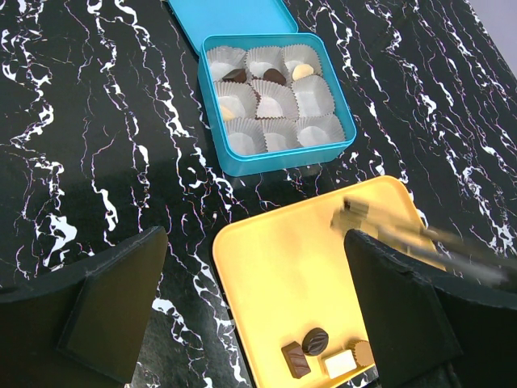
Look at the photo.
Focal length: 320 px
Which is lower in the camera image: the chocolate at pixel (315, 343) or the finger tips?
the chocolate at pixel (315, 343)
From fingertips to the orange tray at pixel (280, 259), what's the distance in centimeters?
26.3 centimetres
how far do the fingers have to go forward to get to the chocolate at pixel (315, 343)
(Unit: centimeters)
2.7 centimetres
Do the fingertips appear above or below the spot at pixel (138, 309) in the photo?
above
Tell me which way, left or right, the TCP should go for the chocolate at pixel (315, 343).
right
